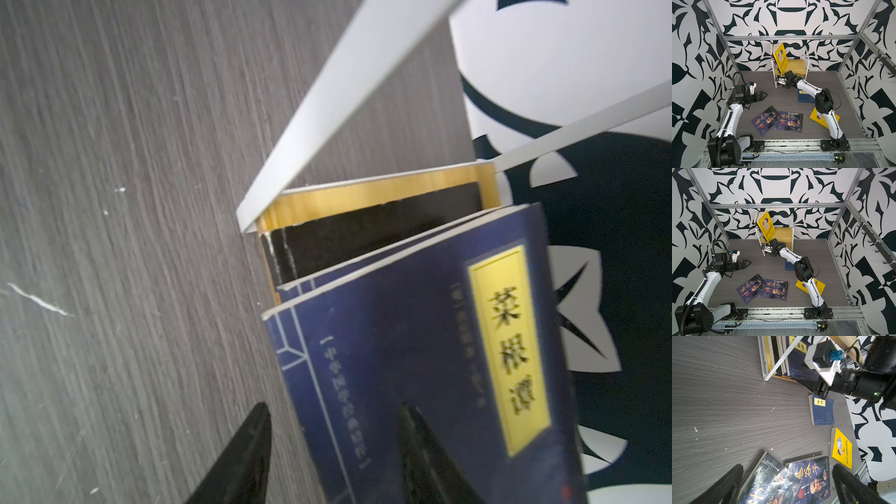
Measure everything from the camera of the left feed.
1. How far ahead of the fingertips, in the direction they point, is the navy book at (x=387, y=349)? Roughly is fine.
about 2 cm
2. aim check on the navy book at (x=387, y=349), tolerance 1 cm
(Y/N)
N
